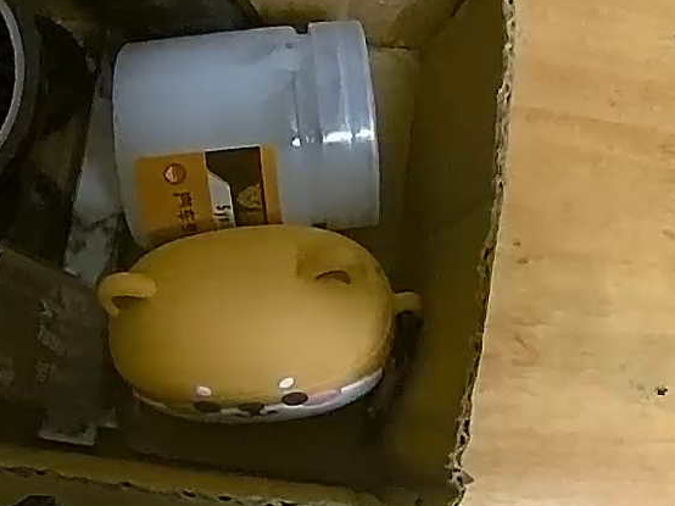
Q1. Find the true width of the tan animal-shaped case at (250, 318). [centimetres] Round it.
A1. 5 centimetres.

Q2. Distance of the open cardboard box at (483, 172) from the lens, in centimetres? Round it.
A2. 19 centimetres.

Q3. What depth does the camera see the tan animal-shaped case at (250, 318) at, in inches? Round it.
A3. 8 inches.

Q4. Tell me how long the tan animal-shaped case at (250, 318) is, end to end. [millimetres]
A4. 75 millimetres.

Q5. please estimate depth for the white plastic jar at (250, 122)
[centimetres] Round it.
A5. 21 centimetres.

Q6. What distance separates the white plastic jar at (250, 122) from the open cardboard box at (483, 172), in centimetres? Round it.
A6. 6 centimetres.

